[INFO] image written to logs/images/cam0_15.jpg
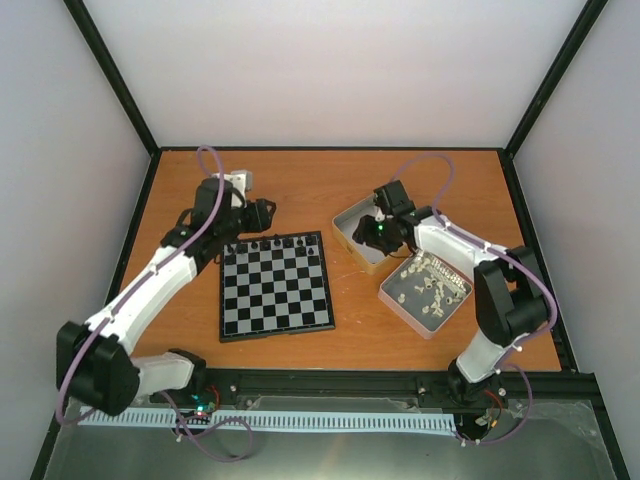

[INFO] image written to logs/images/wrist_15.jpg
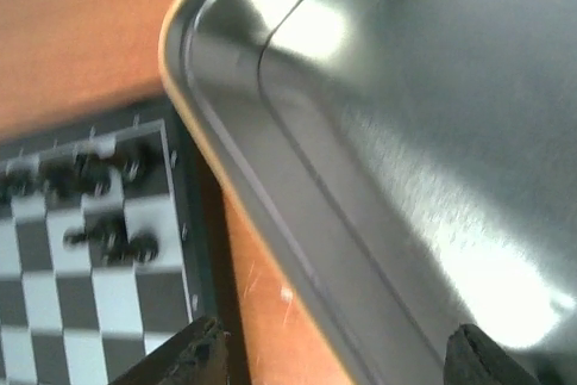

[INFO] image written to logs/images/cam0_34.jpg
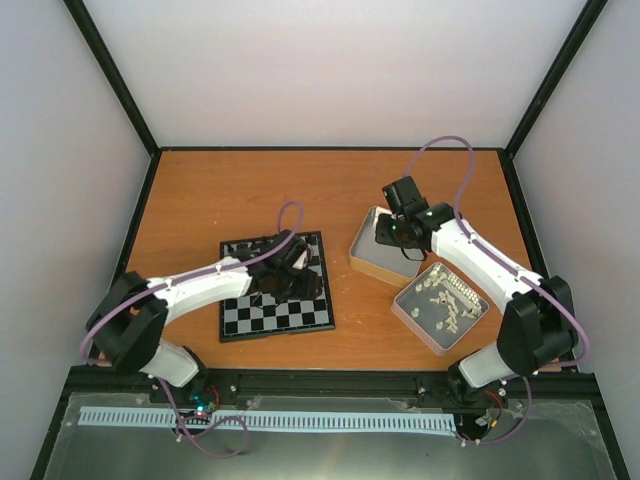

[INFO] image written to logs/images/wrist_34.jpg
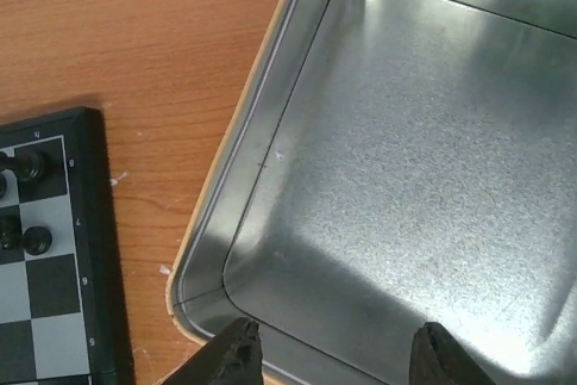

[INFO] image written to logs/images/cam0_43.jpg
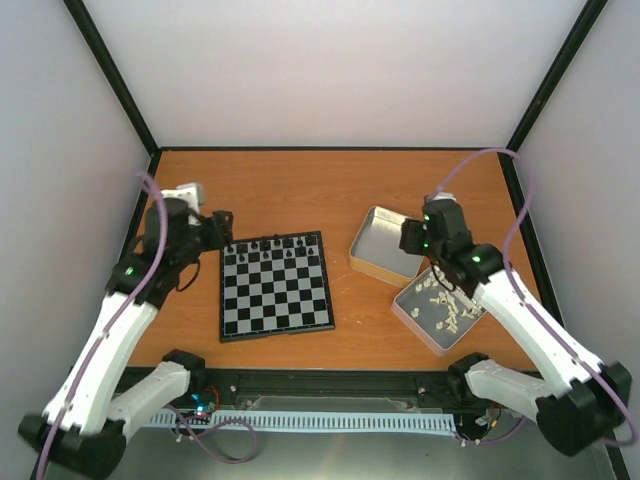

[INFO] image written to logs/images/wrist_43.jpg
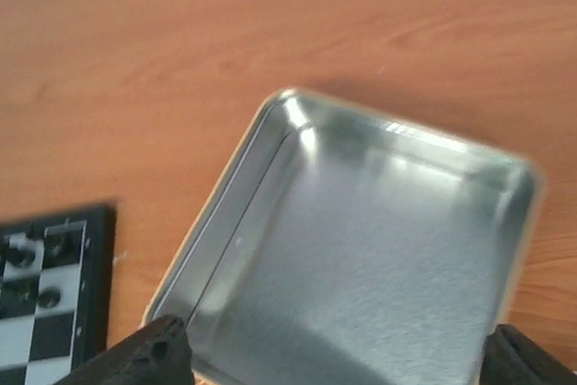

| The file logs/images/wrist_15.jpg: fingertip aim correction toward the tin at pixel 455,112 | right 1.5 in, then up 0.8 in |
